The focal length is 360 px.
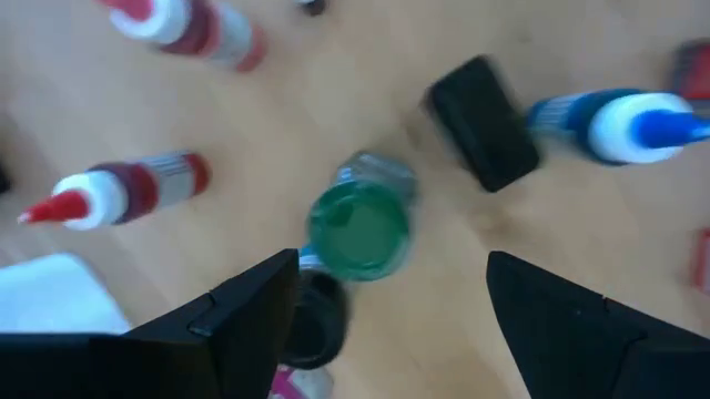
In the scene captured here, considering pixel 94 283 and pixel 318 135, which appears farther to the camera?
pixel 94 283

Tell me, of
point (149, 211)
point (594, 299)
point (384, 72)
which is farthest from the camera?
point (384, 72)

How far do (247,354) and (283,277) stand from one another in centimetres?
2.2

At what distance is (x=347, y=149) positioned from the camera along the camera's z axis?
0.821ft

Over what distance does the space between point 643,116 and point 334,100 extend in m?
0.170

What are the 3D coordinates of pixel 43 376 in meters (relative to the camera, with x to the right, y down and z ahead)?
(-0.032, 0.018, 0.036)

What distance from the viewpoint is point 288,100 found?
247 mm

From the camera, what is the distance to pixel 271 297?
0.083m

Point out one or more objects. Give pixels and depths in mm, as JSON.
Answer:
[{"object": "black box", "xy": [483, 123], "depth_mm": 158}, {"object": "green-lidded jar", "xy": [361, 226], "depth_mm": 148}, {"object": "blue-capped bottle", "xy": [621, 123], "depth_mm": 141}]

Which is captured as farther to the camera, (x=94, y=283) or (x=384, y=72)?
(x=94, y=283)

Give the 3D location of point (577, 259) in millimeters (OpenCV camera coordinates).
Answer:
(153, 40, 248)

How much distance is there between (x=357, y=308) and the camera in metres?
0.276

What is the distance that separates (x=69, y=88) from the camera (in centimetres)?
26.4

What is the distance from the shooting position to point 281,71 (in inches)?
9.60

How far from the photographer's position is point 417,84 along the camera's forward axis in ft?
0.772

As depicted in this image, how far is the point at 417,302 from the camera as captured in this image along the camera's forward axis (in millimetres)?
269

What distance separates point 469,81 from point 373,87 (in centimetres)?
9.5

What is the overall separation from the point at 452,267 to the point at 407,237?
0.408 feet
